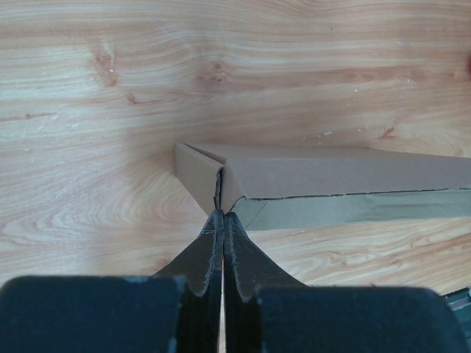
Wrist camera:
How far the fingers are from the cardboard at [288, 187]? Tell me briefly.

Measured from the fingertips, the cardboard is 33 mm away.

